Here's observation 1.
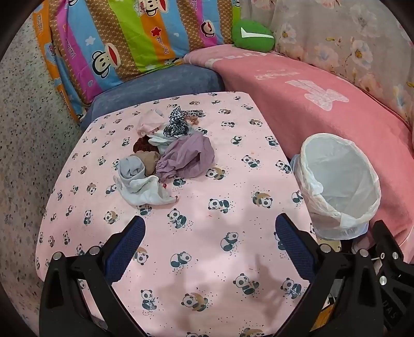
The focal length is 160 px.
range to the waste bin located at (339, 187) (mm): 373
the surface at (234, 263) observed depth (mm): 198
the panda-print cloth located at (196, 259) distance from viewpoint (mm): 205
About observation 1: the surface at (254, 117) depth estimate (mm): 415
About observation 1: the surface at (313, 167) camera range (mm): 405
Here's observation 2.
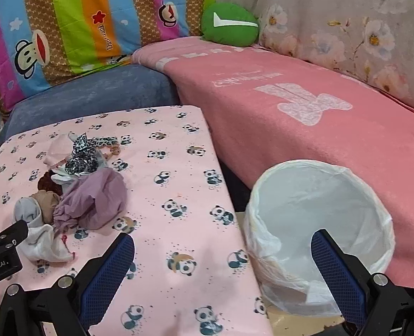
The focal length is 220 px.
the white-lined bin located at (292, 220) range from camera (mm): 440
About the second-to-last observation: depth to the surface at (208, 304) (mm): 161
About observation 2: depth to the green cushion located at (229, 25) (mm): 1061
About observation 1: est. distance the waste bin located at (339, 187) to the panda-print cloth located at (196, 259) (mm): 457
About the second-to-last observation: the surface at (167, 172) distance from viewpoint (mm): 280
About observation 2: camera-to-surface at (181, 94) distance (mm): 768
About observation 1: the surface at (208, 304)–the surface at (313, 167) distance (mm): 438
